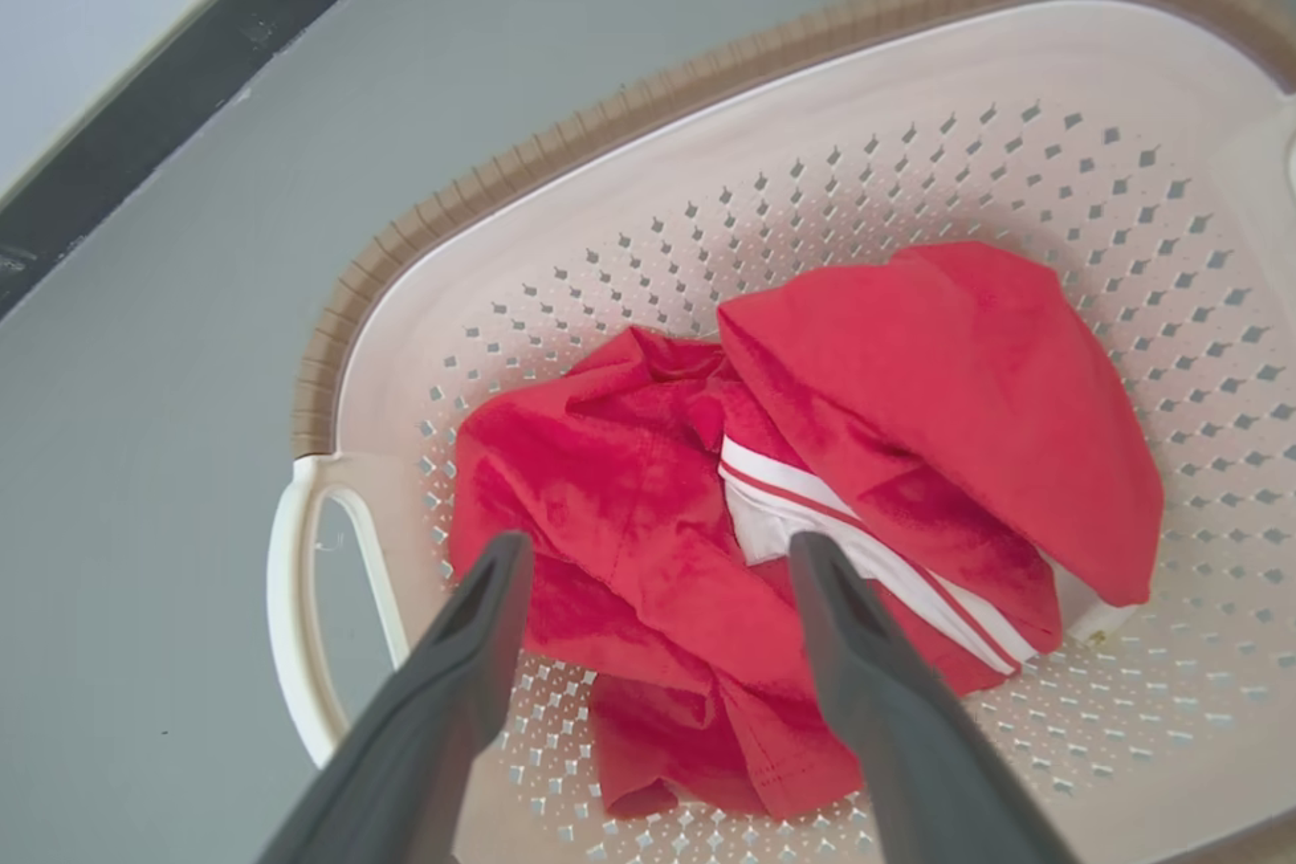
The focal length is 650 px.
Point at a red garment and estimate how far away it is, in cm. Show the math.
Pixel: (911, 379)
Edge pixels: (568, 661), (1088, 332)
Apparent span = √((1088 − 568)² + (661 − 332)²) = 615 px
Real span ≈ 19.2 cm
Distance from the camera = focal length × real span ÷ apparent span = 650 × 19.2 ÷ 615 = 20.3 cm
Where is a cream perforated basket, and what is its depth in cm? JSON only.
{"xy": [1081, 130], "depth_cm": 17.7}
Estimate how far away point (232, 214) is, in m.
0.354
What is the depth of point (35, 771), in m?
0.352
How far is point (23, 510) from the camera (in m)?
0.361
